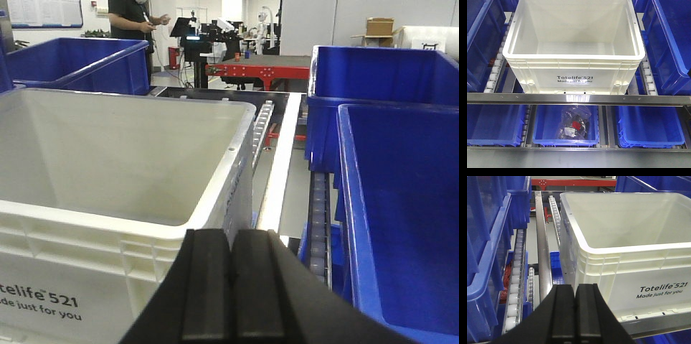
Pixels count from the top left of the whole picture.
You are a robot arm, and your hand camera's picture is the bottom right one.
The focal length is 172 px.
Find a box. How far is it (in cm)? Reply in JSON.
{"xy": [624, 277], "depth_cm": 32.1}
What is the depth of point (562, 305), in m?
0.097
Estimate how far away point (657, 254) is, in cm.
30.0
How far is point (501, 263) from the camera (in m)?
0.485
